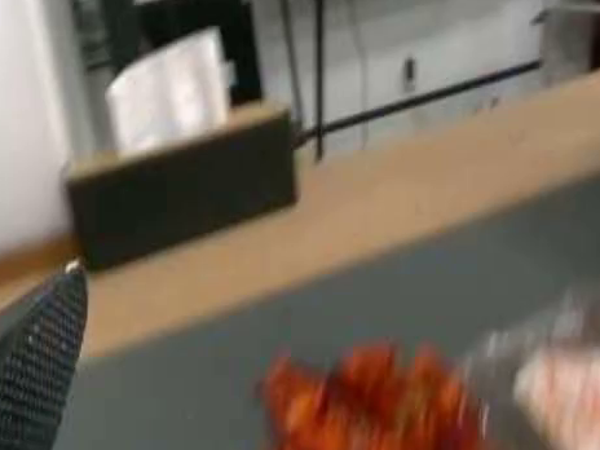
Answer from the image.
Input: Does this frame include the mat?
Output: yep
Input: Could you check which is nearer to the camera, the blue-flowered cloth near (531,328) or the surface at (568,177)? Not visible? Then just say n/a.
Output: n/a
